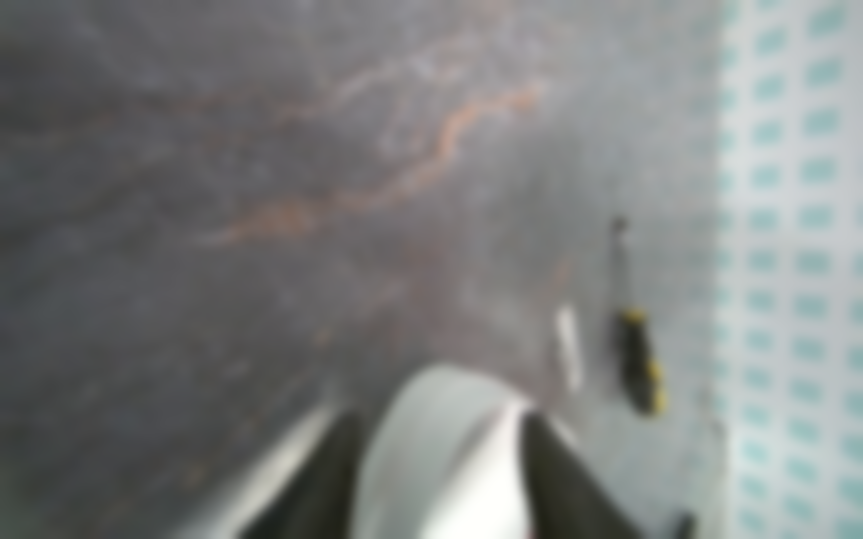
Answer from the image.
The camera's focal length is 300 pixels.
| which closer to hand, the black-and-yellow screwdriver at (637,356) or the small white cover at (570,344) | The small white cover |
